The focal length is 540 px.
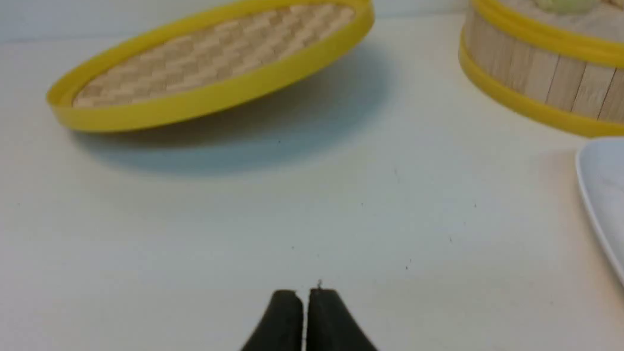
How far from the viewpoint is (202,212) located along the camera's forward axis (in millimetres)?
329

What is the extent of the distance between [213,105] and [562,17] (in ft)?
1.093

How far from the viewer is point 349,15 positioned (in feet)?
1.368

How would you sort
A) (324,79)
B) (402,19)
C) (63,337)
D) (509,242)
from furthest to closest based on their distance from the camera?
(402,19)
(324,79)
(509,242)
(63,337)

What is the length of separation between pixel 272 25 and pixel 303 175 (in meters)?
0.179

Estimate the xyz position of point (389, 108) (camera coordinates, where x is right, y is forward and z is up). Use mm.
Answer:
(60, 419, 51)

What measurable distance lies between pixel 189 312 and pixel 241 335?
3.1cm

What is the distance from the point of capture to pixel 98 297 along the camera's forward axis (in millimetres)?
279

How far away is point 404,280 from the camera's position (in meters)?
0.287

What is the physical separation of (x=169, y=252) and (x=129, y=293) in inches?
1.29

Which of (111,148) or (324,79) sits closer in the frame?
(111,148)

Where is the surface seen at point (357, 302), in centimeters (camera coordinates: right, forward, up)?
(2.3, 27.6, -6.5)

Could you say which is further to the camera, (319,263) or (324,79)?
(324,79)

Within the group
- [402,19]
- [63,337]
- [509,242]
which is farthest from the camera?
[402,19]

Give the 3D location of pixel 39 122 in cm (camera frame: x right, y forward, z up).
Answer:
(-21.1, 41.5, 4.1)

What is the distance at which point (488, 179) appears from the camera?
0.353 meters

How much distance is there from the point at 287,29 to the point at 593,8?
0.268m

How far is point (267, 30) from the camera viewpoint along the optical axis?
46.8 cm

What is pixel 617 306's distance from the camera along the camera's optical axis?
0.276m

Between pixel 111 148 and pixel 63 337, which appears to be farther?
pixel 111 148

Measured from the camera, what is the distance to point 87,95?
1.385 ft

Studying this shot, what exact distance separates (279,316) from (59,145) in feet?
1.122

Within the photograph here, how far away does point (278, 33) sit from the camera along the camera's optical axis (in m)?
0.453
